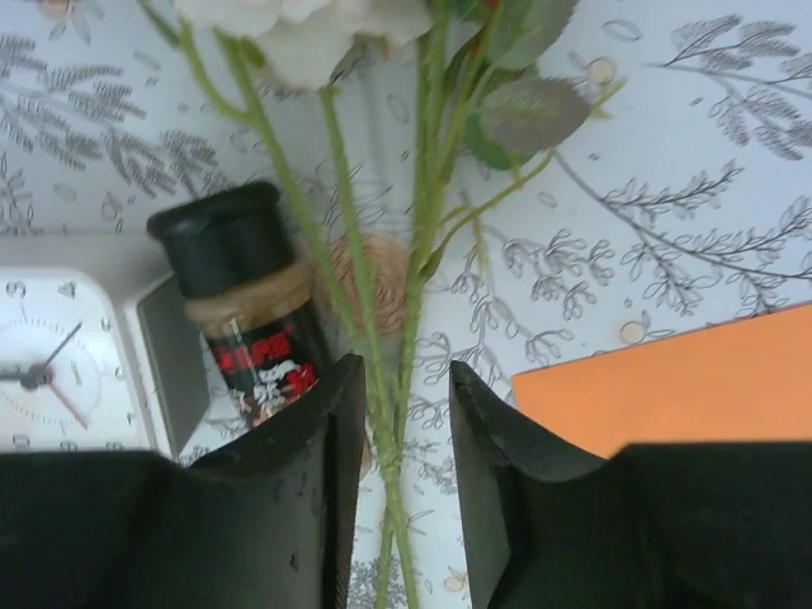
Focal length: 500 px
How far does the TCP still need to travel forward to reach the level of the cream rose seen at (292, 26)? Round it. Around 5 centimeters.
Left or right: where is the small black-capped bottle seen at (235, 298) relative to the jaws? Left.
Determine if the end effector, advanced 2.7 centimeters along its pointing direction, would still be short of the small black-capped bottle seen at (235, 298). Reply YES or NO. NO.
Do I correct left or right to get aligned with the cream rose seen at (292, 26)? Left.
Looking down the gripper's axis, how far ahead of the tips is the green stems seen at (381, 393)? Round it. Around 1 centimeter.
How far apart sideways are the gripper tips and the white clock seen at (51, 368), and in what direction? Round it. 12 centimeters to the left.
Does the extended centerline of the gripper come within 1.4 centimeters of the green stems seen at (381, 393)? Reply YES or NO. NO.
